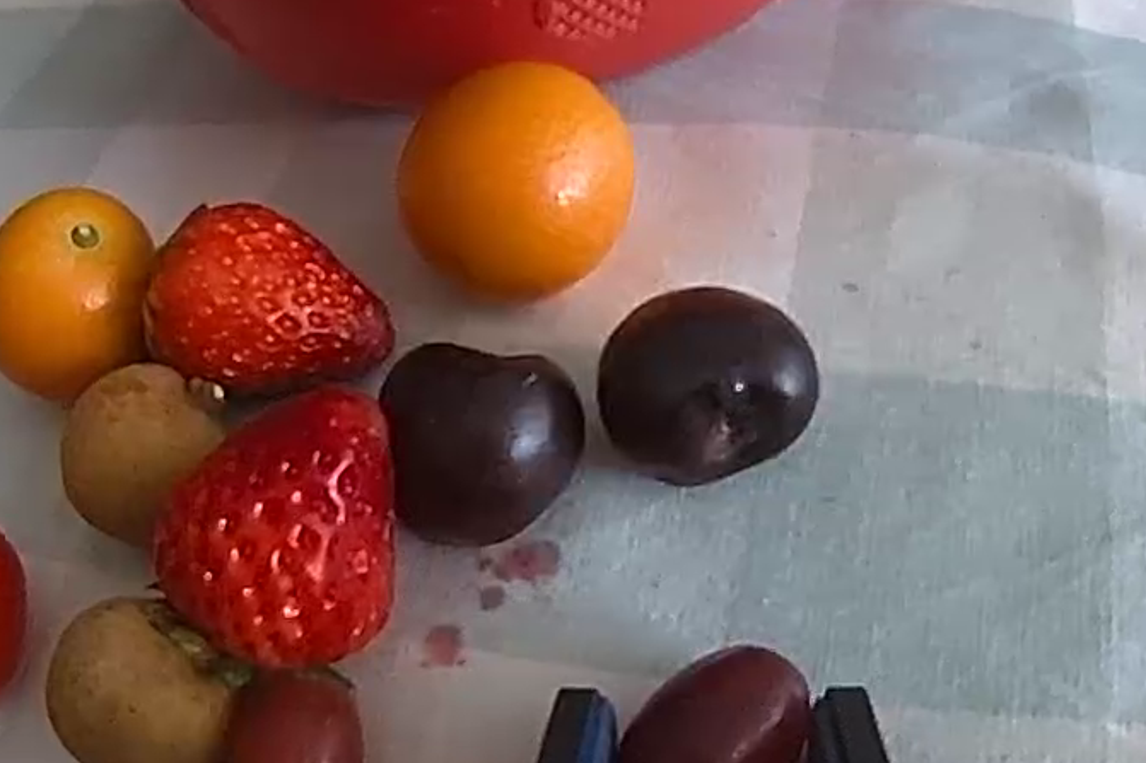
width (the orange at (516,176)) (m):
0.037
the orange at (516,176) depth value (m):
0.150
